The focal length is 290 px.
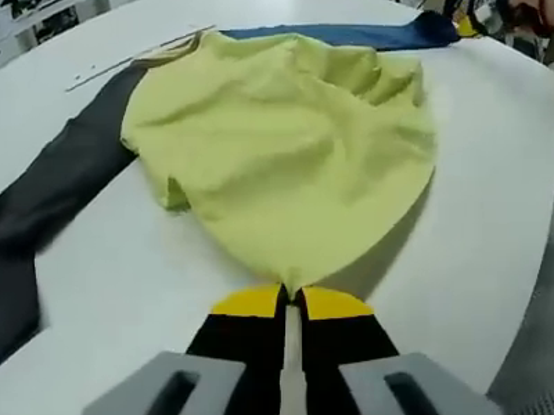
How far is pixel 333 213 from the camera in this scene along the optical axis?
175 millimetres

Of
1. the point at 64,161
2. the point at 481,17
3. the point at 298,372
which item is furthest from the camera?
the point at 481,17

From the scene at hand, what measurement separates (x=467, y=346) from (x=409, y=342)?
0.126ft

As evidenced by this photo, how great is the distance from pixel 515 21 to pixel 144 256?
0.502 meters

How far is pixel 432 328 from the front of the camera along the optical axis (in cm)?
13.9

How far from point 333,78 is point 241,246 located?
7.97 inches

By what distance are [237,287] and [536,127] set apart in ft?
1.205

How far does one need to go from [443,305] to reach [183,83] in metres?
0.311

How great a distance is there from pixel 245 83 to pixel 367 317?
0.240 metres

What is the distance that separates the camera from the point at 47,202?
0.640 ft

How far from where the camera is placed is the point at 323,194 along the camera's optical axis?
18.4 cm

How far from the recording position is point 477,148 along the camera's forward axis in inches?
8.72

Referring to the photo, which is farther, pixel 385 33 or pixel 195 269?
pixel 385 33

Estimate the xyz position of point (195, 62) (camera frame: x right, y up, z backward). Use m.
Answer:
(-0.103, 0.177, -0.322)

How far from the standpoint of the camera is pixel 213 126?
0.767ft

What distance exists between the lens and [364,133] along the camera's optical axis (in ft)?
0.673

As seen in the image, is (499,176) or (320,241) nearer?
(320,241)

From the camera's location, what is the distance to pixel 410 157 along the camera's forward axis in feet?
0.662

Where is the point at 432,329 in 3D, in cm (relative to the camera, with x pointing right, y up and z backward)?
(8.6, -7.2, -13.8)

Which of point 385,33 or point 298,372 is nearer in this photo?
point 298,372

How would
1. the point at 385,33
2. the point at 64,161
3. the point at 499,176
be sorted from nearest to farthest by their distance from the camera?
the point at 499,176
the point at 64,161
the point at 385,33

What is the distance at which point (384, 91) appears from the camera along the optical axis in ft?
0.856

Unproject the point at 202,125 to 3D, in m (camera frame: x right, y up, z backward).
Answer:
(-0.064, 0.069, -0.237)
